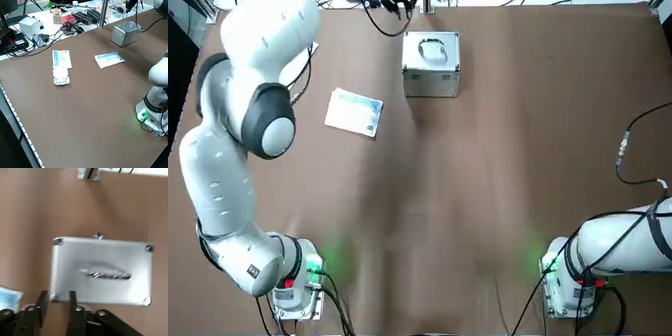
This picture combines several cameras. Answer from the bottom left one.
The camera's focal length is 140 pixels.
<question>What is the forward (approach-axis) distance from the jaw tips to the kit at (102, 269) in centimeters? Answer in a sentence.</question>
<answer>The kit at (102, 269) is 19.9 cm ahead.</answer>
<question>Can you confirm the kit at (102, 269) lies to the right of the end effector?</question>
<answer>Yes.</answer>
